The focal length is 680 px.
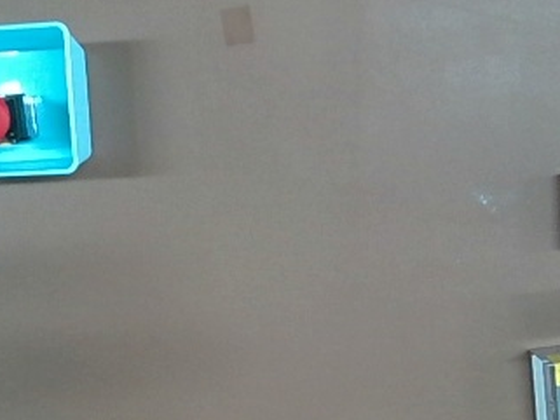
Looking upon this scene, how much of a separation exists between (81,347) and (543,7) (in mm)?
468

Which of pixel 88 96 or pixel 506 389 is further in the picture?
pixel 506 389

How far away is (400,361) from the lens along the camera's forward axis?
0.58m

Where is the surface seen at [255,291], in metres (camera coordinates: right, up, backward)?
(-0.021, -0.069, -0.566)

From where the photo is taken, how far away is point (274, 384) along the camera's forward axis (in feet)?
1.89

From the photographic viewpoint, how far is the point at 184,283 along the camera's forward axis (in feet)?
1.85

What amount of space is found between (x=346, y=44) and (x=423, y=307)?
22.5 cm

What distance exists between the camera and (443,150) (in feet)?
1.83

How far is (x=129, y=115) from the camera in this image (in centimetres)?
54.7

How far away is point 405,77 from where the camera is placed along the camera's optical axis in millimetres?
550

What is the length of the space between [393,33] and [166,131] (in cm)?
19.8

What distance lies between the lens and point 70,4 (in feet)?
1.76

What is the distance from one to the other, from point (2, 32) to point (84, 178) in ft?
0.44

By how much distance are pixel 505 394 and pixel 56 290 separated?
15.35 inches

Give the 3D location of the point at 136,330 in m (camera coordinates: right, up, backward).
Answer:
(-0.122, -0.102, -0.567)

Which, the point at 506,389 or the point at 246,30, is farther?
the point at 506,389

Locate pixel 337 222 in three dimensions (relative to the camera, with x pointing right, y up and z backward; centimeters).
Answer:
(4.6, -1.0, -56.1)

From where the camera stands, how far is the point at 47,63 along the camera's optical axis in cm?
53.9

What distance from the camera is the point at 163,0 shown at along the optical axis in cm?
53.8

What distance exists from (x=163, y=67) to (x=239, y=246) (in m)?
0.16
